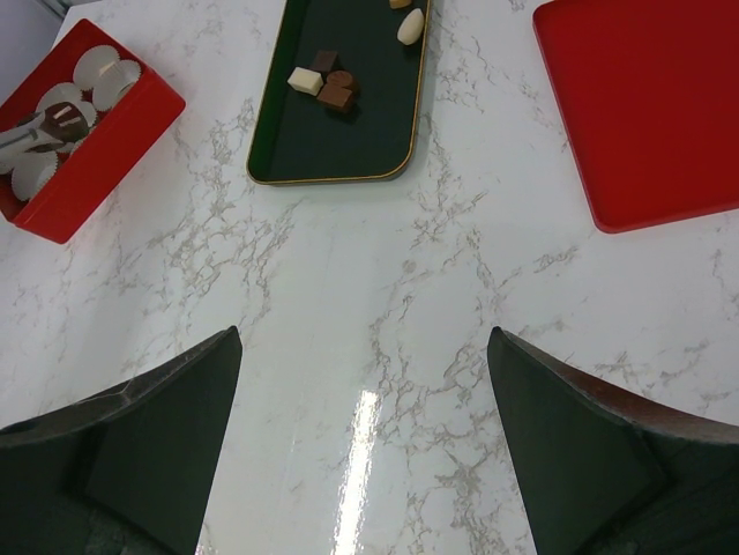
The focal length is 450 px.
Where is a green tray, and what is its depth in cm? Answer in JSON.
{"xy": [306, 143], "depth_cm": 48.8}
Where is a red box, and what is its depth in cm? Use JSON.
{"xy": [86, 178], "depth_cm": 54.0}
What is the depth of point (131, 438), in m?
0.08
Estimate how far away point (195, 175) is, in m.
0.53
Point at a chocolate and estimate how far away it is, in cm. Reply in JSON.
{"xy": [335, 97], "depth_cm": 47.3}
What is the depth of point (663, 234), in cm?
34.7
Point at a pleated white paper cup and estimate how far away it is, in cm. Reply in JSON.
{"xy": [104, 57], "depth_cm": 62.2}
